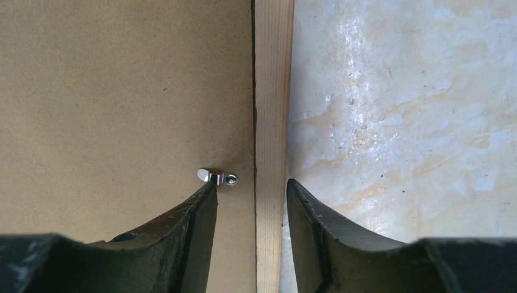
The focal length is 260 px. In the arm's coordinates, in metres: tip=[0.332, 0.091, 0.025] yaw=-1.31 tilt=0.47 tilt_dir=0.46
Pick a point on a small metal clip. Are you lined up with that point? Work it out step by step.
Small metal clip: pixel (221, 177)
Spot straight below the gripper: (252, 179)
Gap right in the image ≈ -0.018 m
Gap up in the image ≈ 0.001 m
Image right, in the arm's axes = (cos(yaw), sin(yaw)) = (cos(-1.31), sin(-1.31)) = (0.258, -0.966)
Image up, in the arm's axes = (-sin(yaw), cos(yaw)) = (0.966, 0.258)
Move = gap right * image right + gap up * image up = -0.018 * (0.258, -0.966) + 0.001 * (0.966, 0.258) = (-0.004, 0.018) m
Goal = tip + move = (0.332, 0.091) + (-0.004, 0.018) = (0.328, 0.109) m
Length of the move = sqrt((-0.004)^2 + 0.018^2) = 0.018 m
Lined up (within 0.02 m)? 0.018 < 0.02, so yes
